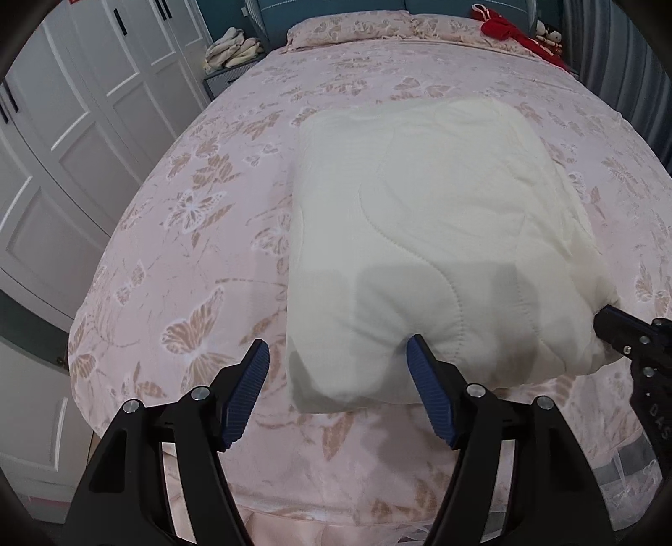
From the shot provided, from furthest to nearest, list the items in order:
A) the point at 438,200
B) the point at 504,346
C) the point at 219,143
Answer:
the point at 219,143 > the point at 438,200 > the point at 504,346

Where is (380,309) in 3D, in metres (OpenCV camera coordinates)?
(0.022, 0.018, 0.128)

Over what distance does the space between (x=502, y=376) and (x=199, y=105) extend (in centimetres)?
199.3

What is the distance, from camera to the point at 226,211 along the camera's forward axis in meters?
0.342

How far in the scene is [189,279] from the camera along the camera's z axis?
0.288 metres

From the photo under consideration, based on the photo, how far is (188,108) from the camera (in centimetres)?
121.7

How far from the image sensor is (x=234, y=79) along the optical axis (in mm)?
1284

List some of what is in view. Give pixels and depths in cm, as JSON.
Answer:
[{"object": "folded cream quilted blanket", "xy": [441, 234], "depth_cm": 13.2}, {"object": "pink butterfly bedspread", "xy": [176, 234], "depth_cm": 33.8}]

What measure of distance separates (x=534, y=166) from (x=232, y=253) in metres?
0.323

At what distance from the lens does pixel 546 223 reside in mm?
120

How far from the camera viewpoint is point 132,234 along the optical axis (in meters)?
0.372

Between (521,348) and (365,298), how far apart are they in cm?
9.2

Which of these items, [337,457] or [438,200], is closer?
[438,200]

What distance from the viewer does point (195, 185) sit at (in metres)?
0.398

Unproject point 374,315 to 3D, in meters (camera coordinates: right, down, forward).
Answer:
(0.019, 0.021, 0.128)

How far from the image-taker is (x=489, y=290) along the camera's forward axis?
11.7 centimetres

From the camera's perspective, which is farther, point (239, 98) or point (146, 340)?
point (239, 98)

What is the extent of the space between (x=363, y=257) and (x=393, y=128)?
0.119m
